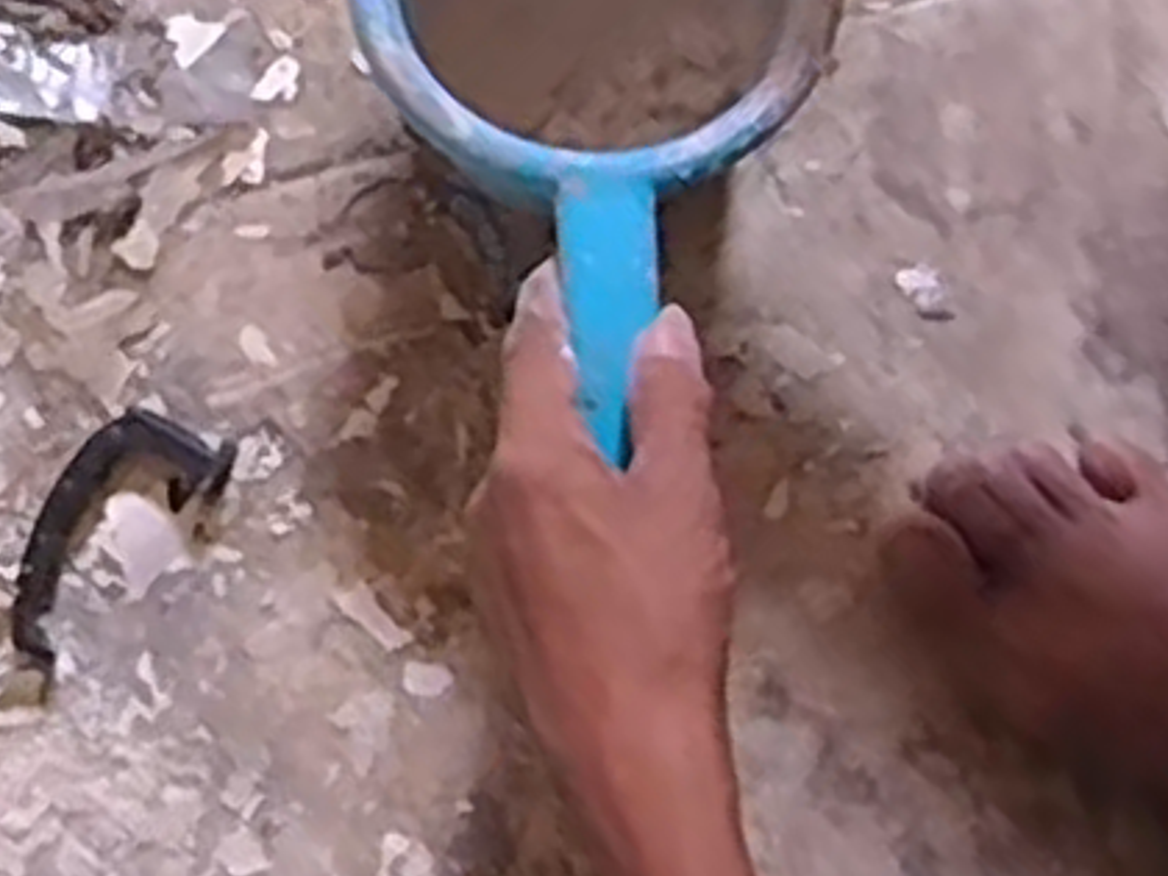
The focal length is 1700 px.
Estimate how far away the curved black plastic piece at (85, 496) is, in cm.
56.7
